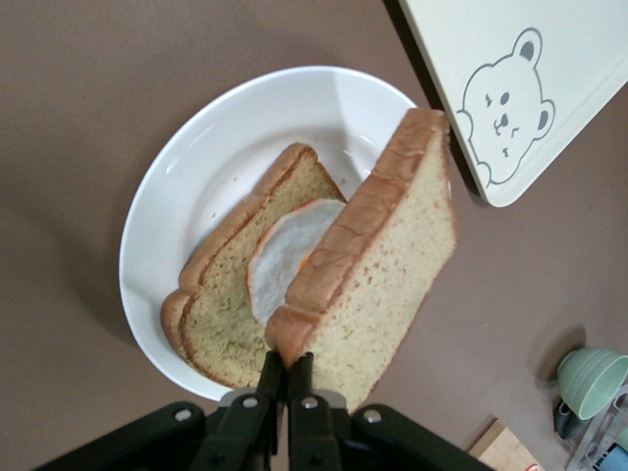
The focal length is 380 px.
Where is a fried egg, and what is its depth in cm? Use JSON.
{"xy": [285, 260], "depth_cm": 22.5}
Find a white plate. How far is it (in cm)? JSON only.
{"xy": [196, 167], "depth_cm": 19.3}
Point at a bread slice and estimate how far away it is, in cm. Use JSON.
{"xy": [226, 303], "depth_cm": 22.3}
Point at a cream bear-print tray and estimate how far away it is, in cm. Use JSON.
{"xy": [550, 59], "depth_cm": 32.2}
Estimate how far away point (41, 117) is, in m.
0.176
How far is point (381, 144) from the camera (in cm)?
24.9
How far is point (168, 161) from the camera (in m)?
0.179
